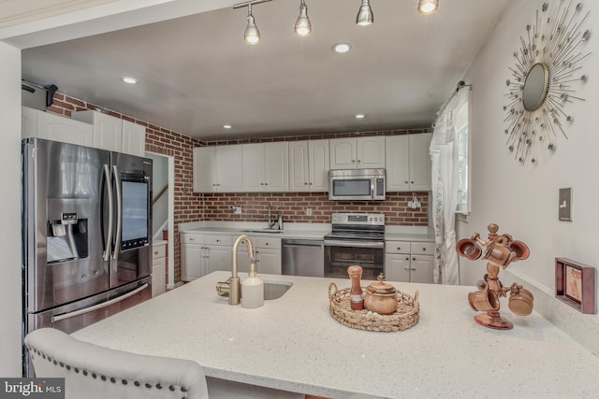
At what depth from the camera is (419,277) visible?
3334 millimetres

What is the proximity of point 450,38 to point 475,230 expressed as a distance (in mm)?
1217

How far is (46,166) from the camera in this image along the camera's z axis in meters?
1.75

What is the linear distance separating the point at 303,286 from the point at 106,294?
4.98 ft

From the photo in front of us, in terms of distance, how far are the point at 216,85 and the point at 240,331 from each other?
2085mm

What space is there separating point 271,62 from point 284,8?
59 centimetres

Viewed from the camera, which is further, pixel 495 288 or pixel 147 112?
pixel 147 112

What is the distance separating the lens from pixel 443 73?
2.23 metres

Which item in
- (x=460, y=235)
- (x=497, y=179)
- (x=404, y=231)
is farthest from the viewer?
(x=404, y=231)

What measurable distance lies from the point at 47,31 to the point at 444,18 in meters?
1.97

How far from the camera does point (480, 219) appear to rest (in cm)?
189

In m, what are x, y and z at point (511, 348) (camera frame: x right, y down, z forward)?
(0.66, 0.46, 0.91)

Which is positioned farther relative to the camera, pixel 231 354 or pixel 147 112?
pixel 147 112

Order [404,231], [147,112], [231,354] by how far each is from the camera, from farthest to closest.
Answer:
[404,231], [147,112], [231,354]

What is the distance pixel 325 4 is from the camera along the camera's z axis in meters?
1.46

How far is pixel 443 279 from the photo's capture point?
268 centimetres

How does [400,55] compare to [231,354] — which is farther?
[400,55]

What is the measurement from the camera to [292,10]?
1503mm

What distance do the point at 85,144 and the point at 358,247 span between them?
2.83 meters

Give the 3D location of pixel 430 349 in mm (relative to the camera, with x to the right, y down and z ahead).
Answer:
(403, 462, 910)

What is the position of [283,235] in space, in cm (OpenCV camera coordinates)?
(-21, 47, 381)

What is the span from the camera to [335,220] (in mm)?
4102

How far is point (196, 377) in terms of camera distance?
63 cm
